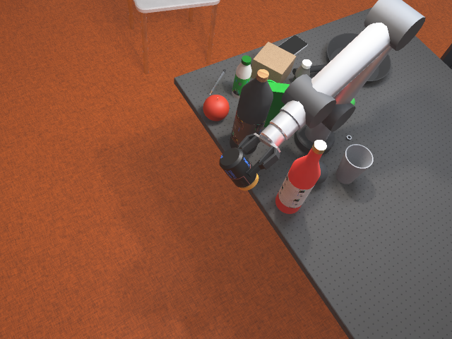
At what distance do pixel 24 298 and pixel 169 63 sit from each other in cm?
148.4

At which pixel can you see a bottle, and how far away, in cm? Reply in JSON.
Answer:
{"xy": [241, 75], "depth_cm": 131.8}

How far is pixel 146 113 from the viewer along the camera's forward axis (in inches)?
90.90

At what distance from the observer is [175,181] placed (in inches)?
83.27

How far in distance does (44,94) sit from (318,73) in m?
1.73

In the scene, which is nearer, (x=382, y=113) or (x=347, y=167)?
(x=347, y=167)

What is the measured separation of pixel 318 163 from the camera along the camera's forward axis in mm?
1030

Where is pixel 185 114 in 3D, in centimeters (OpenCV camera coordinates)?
(-22.6, -30.9, 234.0)

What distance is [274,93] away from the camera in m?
1.22

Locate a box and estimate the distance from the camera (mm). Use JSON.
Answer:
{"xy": [273, 63], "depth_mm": 1399}

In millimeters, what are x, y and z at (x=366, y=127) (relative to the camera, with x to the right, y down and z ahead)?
(472, -142, 1415)

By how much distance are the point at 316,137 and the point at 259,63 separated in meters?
0.32

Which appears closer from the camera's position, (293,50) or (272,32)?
(293,50)

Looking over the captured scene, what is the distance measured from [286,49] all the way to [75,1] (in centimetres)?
176.2

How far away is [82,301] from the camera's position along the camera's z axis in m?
1.77

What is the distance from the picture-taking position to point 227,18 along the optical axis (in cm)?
278.7

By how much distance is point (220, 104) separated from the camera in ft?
4.24

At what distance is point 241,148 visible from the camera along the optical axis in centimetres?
109.4

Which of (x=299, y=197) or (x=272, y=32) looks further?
(x=272, y=32)
